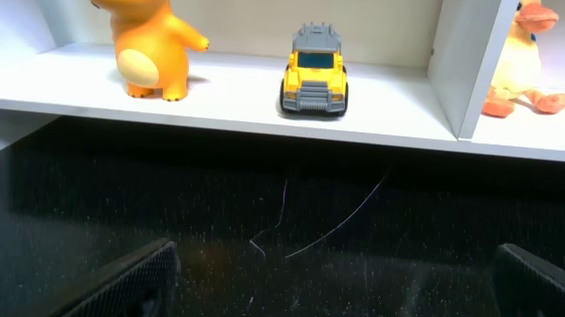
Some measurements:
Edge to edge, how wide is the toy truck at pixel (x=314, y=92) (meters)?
Something like 0.05m.
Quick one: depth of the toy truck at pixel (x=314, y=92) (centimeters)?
It's about 29cm away.
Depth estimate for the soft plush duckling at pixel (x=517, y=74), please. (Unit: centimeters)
About 33cm.
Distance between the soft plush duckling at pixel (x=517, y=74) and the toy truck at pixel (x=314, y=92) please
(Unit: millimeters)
Roughly 215mm.
